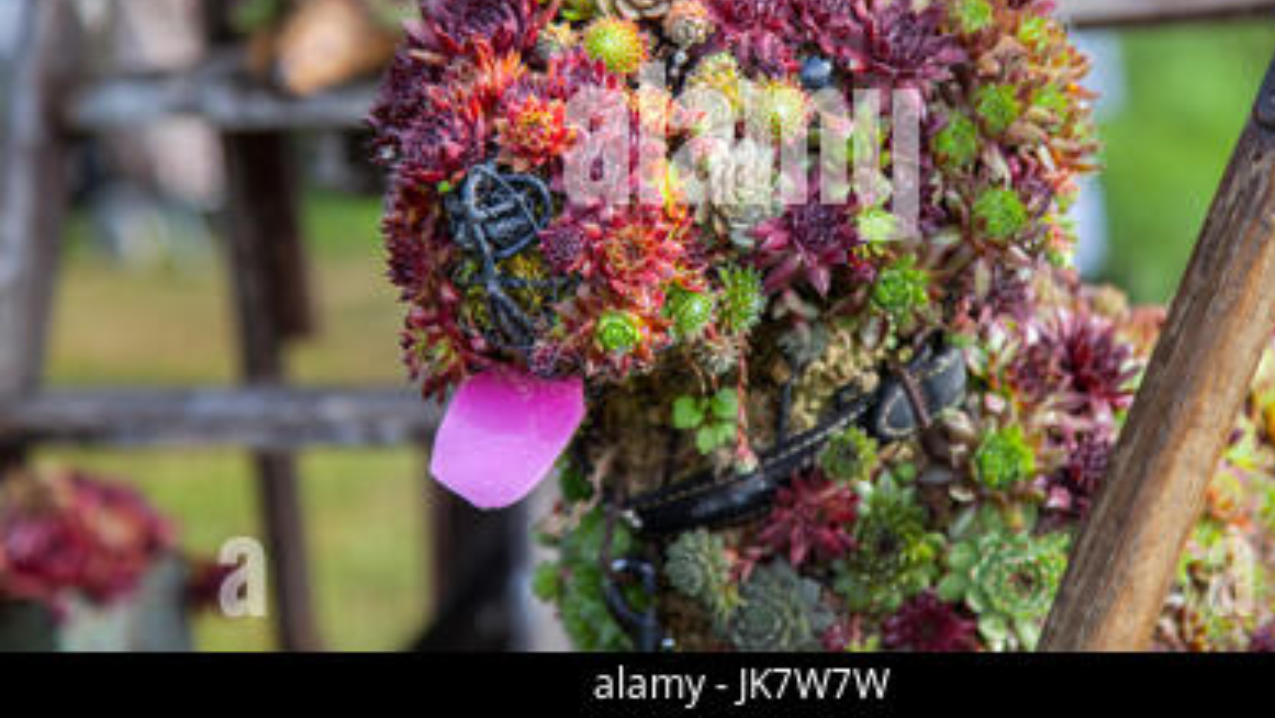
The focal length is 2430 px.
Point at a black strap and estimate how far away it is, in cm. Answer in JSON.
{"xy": [805, 449], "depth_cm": 116.7}
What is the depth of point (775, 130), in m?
1.105
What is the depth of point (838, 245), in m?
1.113
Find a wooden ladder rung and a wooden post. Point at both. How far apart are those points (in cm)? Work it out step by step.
Wooden ladder rung: at (212, 100), depth ~ 182.9 cm
Wooden post: at (255, 199), depth ~ 205.0 cm
Difference in the image plane ~ 7.6 cm
Depth difference = 205.0 - 182.9 = 22.1 cm
Total distance = sqrt(difference in the image plane**2 + depth difference**2) = sqrt(7.6**2 + 22.1**2) = 23.4 cm
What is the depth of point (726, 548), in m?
1.186
